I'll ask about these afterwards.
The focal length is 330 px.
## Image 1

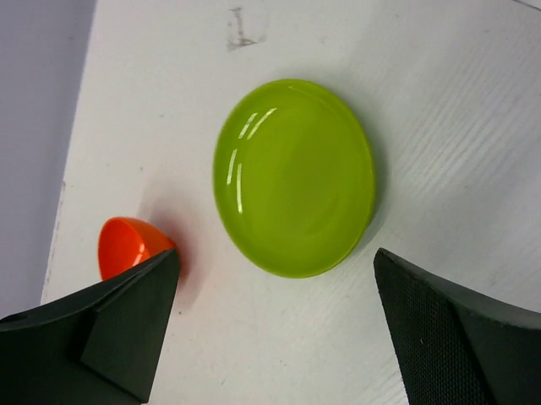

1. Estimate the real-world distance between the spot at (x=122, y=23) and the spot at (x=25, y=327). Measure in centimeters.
42.3
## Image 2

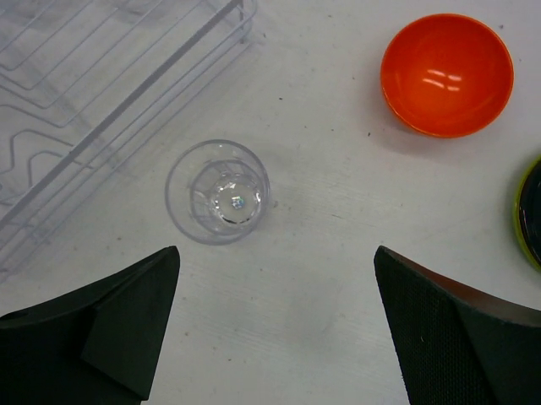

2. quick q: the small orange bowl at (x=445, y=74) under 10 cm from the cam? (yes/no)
No
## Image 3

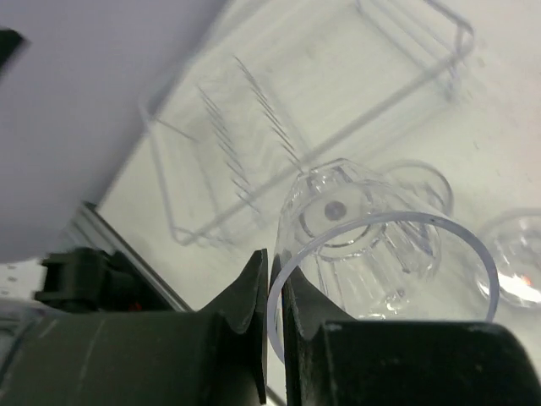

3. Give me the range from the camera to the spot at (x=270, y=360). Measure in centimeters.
41.4
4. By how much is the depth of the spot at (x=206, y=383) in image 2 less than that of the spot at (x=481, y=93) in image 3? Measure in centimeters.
6.8
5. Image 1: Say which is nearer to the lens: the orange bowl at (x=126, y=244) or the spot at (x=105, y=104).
orange bowl at (x=126, y=244)
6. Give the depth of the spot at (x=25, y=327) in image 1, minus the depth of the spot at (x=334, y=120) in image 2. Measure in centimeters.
-27.9
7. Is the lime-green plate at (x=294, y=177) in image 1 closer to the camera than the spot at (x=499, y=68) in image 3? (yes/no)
Yes
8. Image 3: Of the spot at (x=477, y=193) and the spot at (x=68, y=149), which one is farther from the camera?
spot at (x=68, y=149)
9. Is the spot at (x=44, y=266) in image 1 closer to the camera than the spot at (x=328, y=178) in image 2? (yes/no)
No
